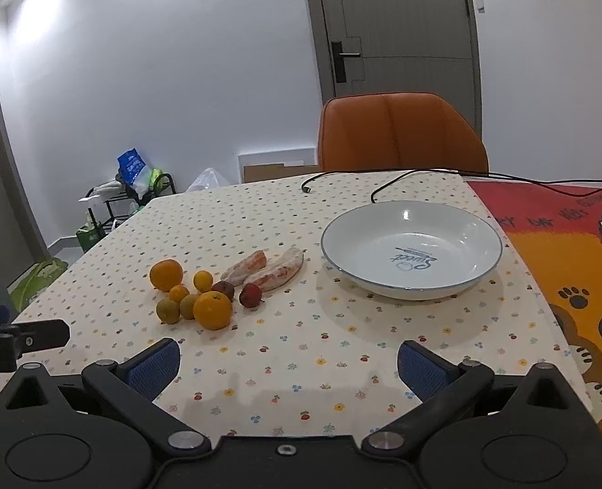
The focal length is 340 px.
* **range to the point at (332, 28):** 155 cm.
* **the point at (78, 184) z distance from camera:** 219 cm.
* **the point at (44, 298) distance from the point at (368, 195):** 58 cm.
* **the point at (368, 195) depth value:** 59 cm.
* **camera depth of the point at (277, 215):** 57 cm.
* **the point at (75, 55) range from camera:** 170 cm.
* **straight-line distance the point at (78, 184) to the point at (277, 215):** 236 cm.
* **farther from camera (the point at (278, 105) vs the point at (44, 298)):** The point at (278, 105).
